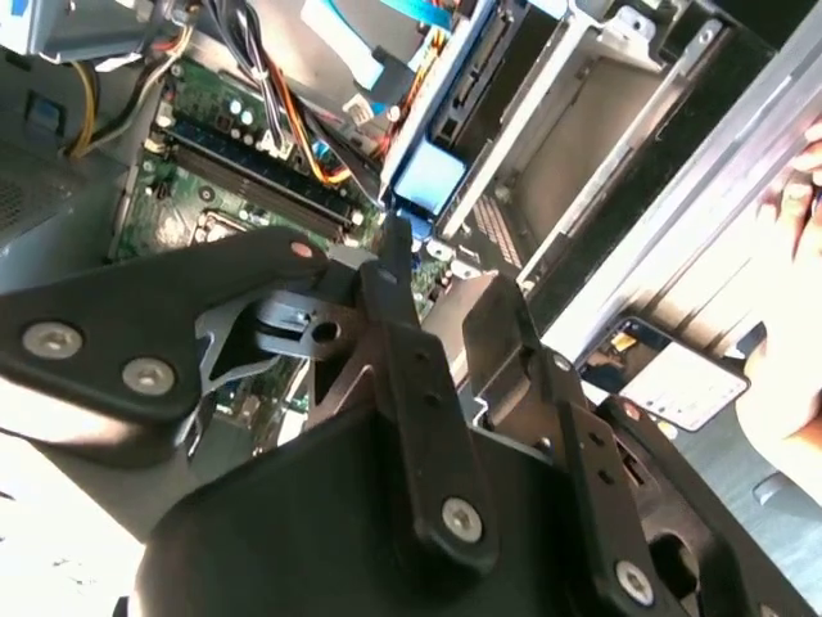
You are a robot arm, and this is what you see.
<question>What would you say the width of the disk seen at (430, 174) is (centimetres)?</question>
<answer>Around 2.5 centimetres across.</answer>
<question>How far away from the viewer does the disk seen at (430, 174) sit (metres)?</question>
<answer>Roughly 0.226 metres.</answer>
